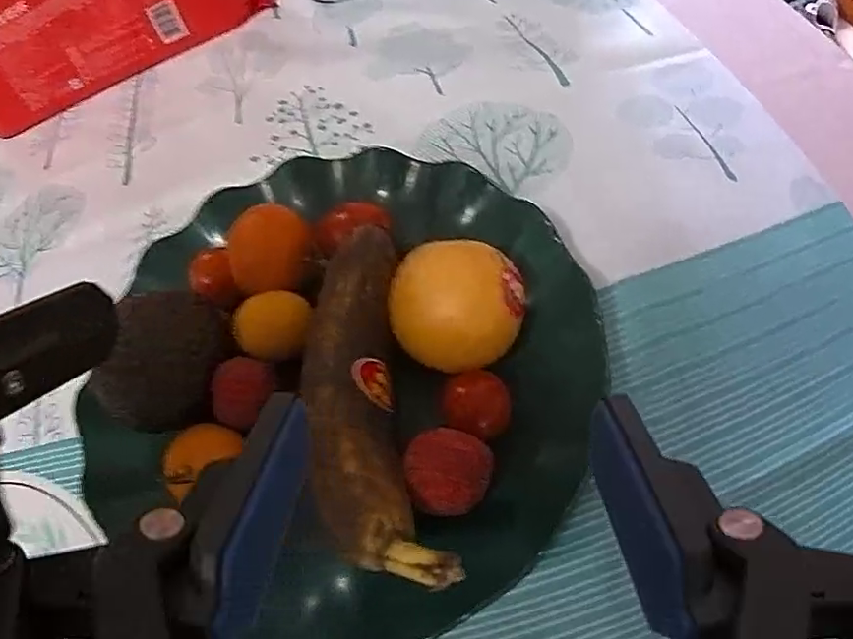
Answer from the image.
To grasp the yellow fruit at (455,307), the gripper must open about 0.053 metres.
As the crow flies, the yellow fruit at (455,307) to the green fruit plate at (324,608) is 0.124 metres.
